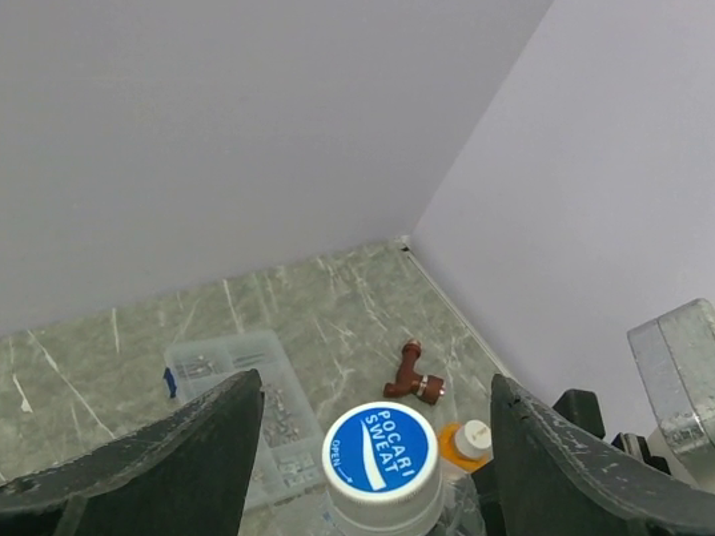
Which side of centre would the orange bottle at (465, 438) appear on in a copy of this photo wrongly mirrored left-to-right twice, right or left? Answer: Right.
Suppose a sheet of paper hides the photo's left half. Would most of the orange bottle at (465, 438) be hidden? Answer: No.
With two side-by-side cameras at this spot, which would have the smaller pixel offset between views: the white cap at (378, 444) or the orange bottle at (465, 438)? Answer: The orange bottle.
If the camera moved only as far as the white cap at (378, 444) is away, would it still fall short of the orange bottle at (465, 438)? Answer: Yes.
